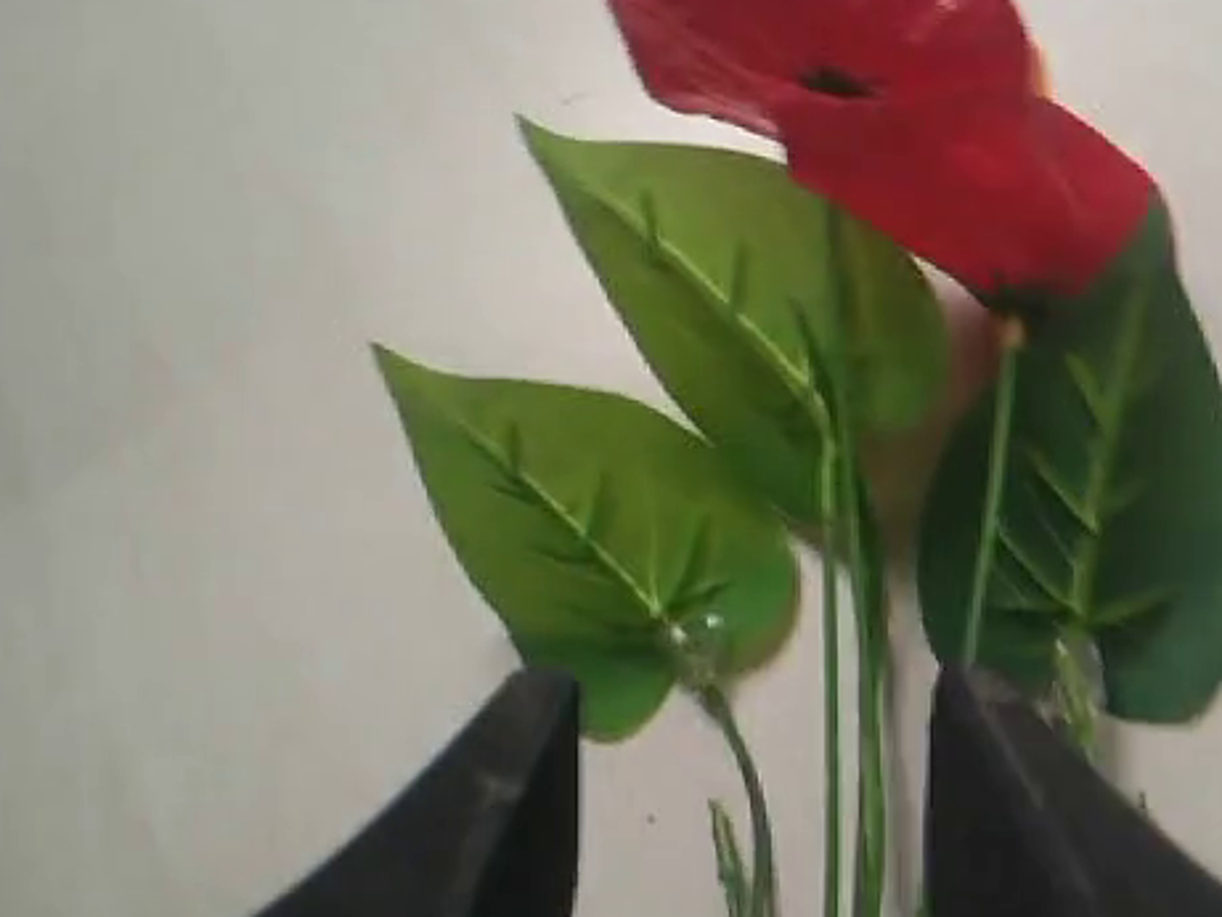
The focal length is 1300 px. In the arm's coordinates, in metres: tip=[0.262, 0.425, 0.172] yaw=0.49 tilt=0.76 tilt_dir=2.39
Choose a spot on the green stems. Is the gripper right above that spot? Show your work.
Green stems: at (870, 870)
Going straight down, the gripper lands at: (987, 848)
Offset right in the image ≈ -0.025 m
Offset up in the image ≈ -0.005 m
Image right, in the arm's axes = (cos(yaw), sin(yaw)) = (cos(0.49), sin(0.49)) = (0.882, 0.471)
Image up, in the arm's axes = (-sin(yaw), cos(yaw)) = (-0.471, 0.882)
Move = offset right × image right + offset up × image up = -0.025 × (0.882, 0.471) + (-0.005) × (-0.471, 0.882) = (-0.020, -0.016) m
New position = tip + move = (0.262, 0.425) + (-0.020, -0.016) = (0.242, 0.409) m
Distance to move = √((-0.020)² + (-0.016)²) = 0.026 m
Lined up (within 0.02 m)? 0.026 ≥ 0.02, so no
